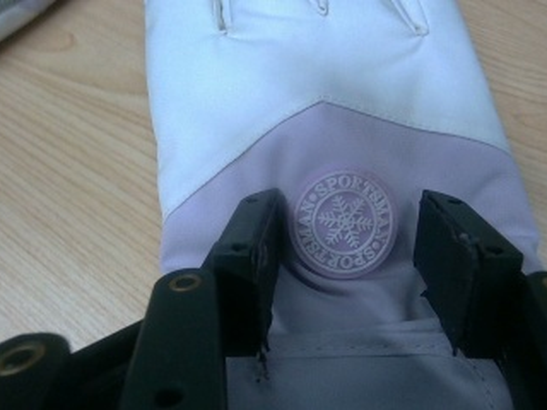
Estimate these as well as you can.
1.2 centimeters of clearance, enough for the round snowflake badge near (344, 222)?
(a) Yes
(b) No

(b) No

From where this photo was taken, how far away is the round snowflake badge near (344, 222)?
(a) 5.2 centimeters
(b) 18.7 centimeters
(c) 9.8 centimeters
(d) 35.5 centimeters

(c) 9.8 centimeters

